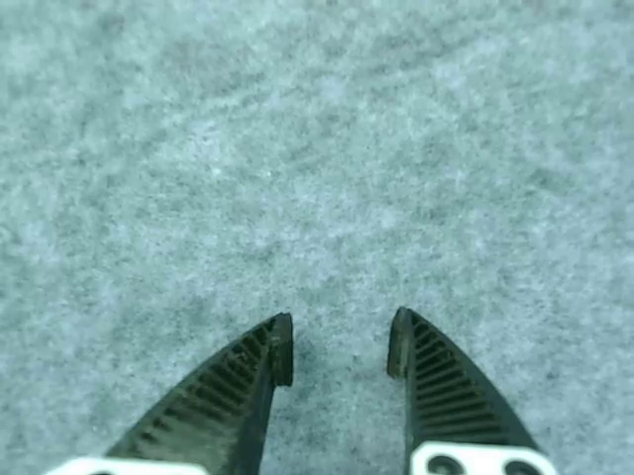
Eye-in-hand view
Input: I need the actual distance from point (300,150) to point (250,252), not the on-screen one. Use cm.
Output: 3.3
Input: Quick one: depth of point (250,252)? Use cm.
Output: 13.1
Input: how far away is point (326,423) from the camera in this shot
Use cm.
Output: 13.0
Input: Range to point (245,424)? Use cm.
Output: 8.3
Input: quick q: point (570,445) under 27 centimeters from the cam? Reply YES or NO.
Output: YES
